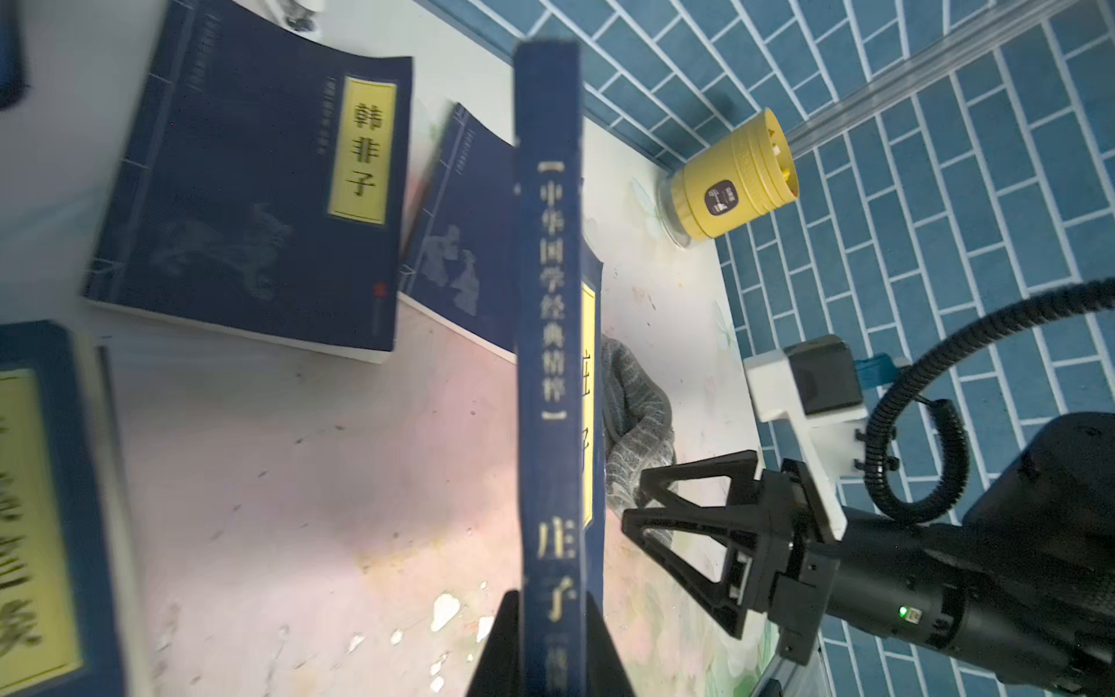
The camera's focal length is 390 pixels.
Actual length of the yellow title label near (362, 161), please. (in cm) 8.8
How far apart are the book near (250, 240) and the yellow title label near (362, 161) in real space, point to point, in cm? 8.0
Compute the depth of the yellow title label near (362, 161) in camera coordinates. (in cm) 24.3
